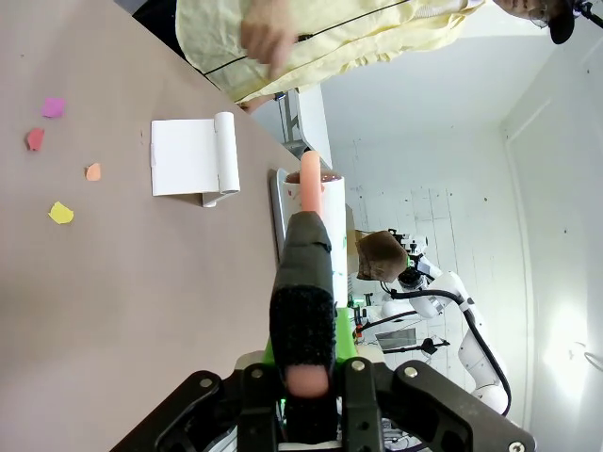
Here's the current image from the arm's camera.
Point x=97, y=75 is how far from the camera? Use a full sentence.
Seen from the camera, point x=97, y=75 lies at a depth of 29.8cm.
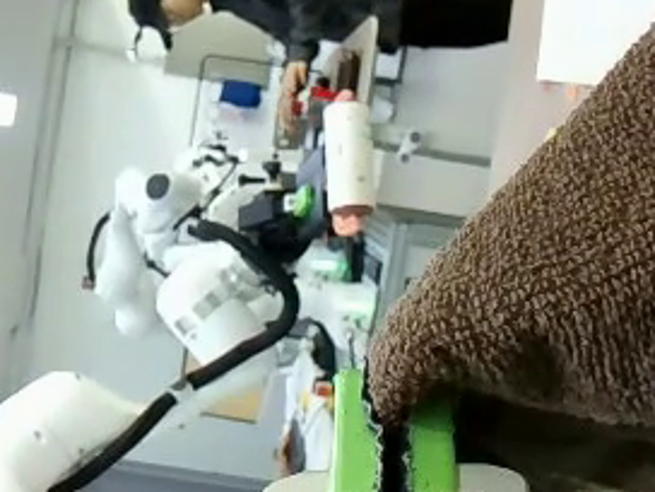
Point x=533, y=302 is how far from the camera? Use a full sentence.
Seen from the camera, point x=533, y=302 lies at a depth of 11.4cm.
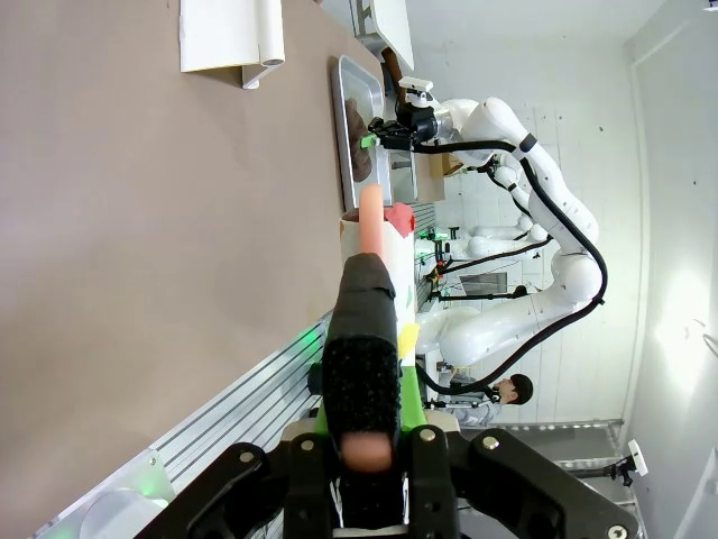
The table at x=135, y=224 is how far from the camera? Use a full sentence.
Seen from the camera, the table at x=135, y=224 lies at a depth of 31.4cm.
